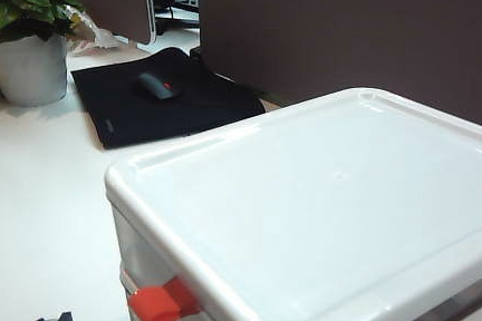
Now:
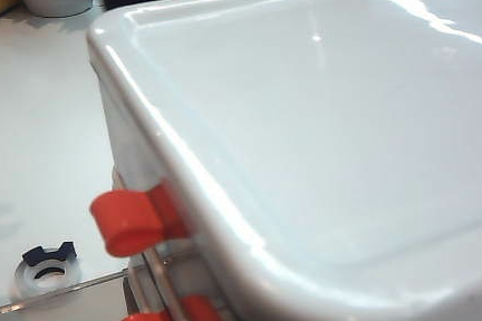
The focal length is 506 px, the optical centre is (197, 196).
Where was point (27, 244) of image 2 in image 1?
[29, 317]
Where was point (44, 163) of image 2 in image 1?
[36, 242]
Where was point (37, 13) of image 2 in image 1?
[16, 103]
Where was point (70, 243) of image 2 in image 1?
[69, 313]
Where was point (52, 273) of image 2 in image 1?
out of view
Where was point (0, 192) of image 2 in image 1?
out of view
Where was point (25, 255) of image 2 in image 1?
out of view
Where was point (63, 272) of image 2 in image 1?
out of view
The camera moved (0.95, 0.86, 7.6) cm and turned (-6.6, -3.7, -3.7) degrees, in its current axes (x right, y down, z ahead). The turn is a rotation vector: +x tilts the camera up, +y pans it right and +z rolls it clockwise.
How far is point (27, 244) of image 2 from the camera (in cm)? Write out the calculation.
Match in image 1: (29, 317)
Lens distortion: small
Corrected for the turn = (29, 317) rotated by (6.6, 3.7, 3.7) degrees = (62, 246)
Parallax in x = 62 - 27 = 35 px
Pixels from centre = 62 - 197 = -135 px
Depth = (focal length * move right - pixels from centre * move ahead) / parallax = (506 * 0.95 - (-135) * 7.6) / 35 = (480.7 - (-1026)) / 35 = 1506.7 / 35 = 43.0 cm
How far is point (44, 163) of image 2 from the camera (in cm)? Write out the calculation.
Match in image 1: (36, 242)
Lens distortion: small
Corrected for the turn = (36, 242) rotated by (6.6, 3.7, 3.7) degrees = (71, 174)
Parallax in x = 71 - 44 = 27 px
Pixels from centre = 71 - 197 = -126 px
Depth = (focal length * move right - pixels from centre * move ahead) / parallax = (506 * 0.95 - (-126) * 7.6) / 27 = (480.7 - (-957.6)) / 27 = 1438.3 / 27 = 53.3 cm
